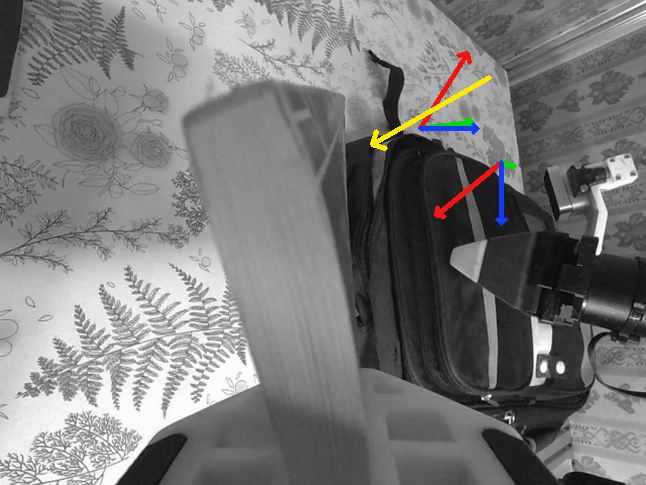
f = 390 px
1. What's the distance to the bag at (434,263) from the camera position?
approx. 32.3cm
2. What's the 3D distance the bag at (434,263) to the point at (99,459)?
approx. 26.6cm
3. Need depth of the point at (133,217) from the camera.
approx. 26.8cm
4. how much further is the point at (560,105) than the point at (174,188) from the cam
approx. 51.2cm
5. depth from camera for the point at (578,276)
approx. 27.3cm
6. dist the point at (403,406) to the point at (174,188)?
approx. 26.4cm
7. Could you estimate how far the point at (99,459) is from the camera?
approx. 23.1cm
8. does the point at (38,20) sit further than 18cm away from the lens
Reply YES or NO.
YES
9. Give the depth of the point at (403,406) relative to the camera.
approx. 7.1cm
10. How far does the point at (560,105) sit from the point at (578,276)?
approx. 68.6cm
